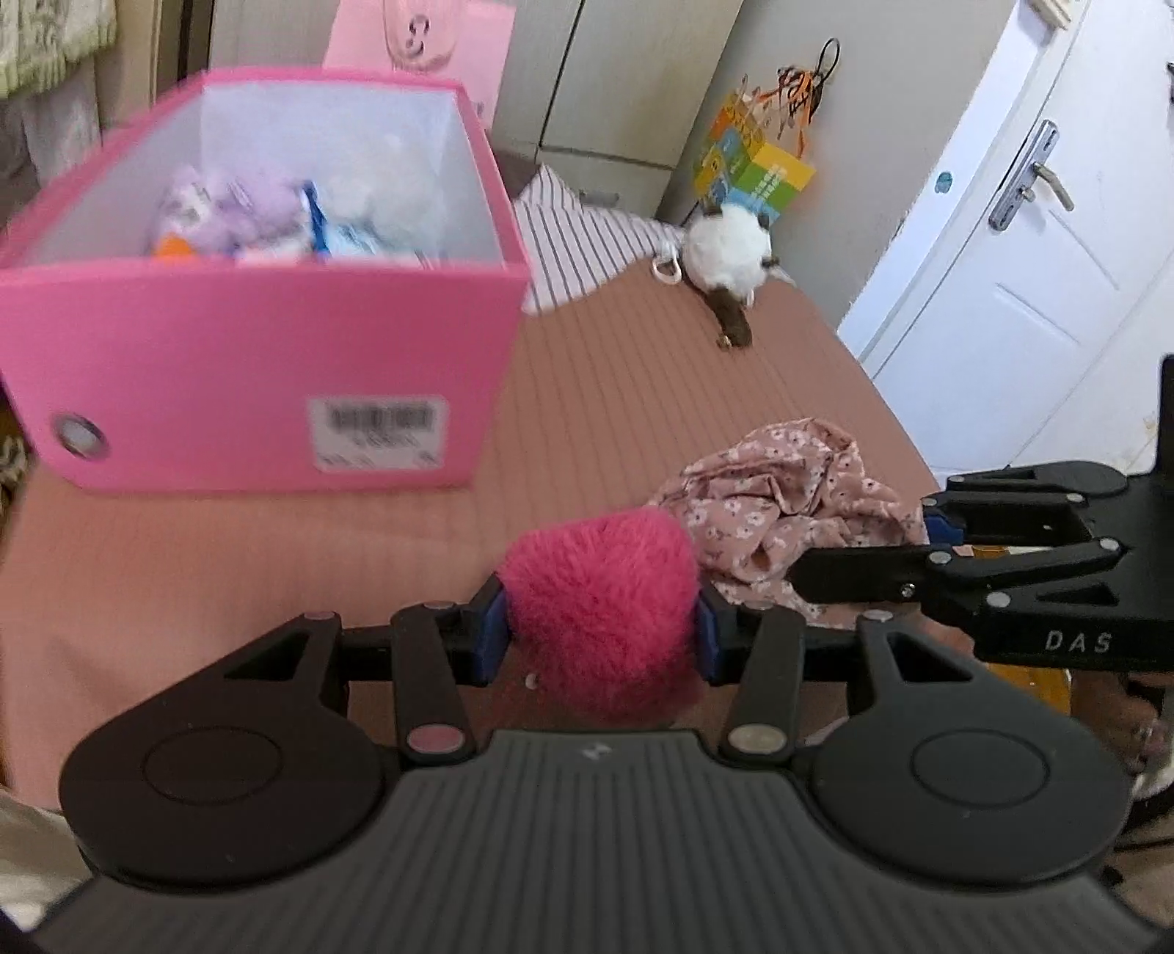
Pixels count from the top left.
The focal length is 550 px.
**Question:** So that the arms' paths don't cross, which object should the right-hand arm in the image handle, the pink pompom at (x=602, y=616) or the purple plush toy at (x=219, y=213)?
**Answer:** the pink pompom

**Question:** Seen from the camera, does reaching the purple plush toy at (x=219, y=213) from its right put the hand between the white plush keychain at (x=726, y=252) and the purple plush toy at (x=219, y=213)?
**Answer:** yes

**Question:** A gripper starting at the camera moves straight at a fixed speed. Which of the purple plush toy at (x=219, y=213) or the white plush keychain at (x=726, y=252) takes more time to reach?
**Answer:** the white plush keychain

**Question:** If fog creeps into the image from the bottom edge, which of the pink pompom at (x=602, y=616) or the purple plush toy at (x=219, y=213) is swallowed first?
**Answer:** the pink pompom

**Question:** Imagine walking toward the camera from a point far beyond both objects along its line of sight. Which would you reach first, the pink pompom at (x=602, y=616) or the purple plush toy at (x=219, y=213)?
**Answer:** the purple plush toy

